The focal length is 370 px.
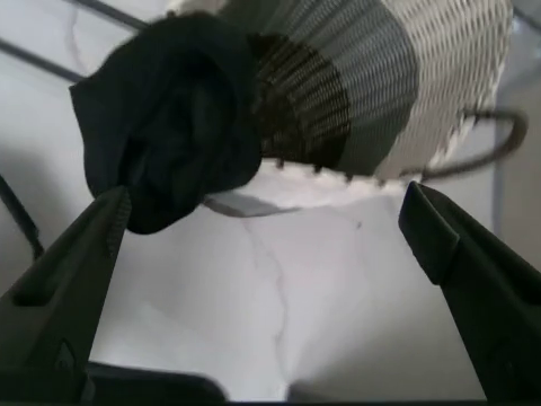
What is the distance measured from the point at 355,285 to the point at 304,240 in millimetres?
167

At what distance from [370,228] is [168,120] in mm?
727

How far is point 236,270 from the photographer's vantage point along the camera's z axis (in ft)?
2.469

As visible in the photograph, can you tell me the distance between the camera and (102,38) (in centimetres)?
70.2

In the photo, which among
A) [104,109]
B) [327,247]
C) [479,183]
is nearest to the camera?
[104,109]

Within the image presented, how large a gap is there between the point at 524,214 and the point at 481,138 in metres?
0.258

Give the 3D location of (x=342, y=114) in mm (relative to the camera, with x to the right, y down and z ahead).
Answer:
(142, -179, 750)

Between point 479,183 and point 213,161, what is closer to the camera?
point 213,161

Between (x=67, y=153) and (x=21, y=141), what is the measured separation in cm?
7.7

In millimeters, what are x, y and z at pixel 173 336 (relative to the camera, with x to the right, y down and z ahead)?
(-187, 255, 682)

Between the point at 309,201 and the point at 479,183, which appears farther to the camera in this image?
the point at 479,183

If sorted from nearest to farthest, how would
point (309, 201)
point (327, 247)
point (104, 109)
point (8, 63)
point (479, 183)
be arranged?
point (104, 109) → point (309, 201) → point (8, 63) → point (327, 247) → point (479, 183)

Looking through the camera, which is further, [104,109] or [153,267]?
[153,267]

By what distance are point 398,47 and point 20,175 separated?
27.32 inches

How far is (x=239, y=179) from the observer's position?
0.310 m

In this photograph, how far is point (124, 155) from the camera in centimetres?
28.7

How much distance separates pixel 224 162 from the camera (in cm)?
29.1

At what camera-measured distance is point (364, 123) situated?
693 mm

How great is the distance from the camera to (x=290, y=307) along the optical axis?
792 millimetres

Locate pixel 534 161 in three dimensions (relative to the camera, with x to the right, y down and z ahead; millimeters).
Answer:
(726, -114, 1063)

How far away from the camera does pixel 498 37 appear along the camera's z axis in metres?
0.509

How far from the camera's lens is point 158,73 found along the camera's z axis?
234mm

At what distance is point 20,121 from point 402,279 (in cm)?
90.1
